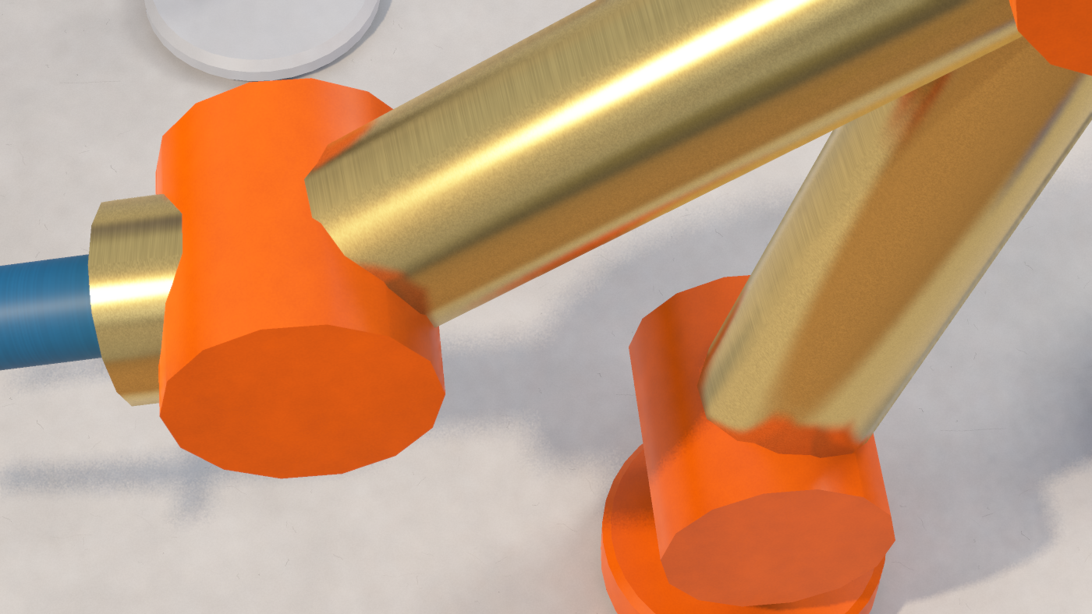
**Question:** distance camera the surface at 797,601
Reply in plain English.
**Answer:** By my estimate, the surface at 797,601 is 1161 millimeters from the camera.

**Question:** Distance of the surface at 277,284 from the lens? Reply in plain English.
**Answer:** From where the picture was taken, the surface at 277,284 is about 872 millimeters away.

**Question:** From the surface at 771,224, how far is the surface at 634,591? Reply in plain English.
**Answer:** Between the surface at 771,224 and the surface at 634,591, the distance is 264 millimeters.

